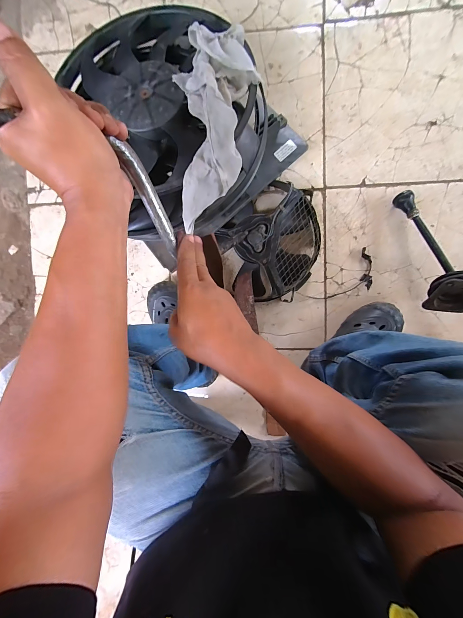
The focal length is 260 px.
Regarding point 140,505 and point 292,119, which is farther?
point 292,119

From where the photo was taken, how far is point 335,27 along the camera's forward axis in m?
0.60

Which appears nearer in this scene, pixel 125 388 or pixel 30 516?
pixel 30 516

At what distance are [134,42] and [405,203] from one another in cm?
63.7

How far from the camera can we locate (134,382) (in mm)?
291

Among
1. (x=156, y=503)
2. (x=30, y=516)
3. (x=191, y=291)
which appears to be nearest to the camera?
(x=30, y=516)

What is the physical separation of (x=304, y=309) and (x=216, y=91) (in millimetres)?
470

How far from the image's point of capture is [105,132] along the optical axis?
0.688ft

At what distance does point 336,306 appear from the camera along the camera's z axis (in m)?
0.64

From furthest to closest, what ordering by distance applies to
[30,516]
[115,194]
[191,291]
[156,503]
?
[156,503]
[191,291]
[115,194]
[30,516]

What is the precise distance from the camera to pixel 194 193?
434 millimetres

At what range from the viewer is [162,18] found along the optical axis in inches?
18.65

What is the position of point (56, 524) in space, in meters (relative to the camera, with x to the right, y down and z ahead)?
(-0.110, 0.135, 0.161)

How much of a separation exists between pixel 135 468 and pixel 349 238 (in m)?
0.63

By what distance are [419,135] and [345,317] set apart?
1.489ft

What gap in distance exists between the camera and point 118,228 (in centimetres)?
21.5

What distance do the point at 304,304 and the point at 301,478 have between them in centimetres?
41.3

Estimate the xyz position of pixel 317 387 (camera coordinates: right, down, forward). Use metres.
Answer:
(0.084, 0.077, 0.252)

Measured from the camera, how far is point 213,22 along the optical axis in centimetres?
45.2

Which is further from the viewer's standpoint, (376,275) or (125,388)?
(376,275)

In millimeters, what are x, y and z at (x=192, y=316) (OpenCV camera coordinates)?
(-39, 7, 255)

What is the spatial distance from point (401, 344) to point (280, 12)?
2.605 feet

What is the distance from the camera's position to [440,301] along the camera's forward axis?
21.70 inches
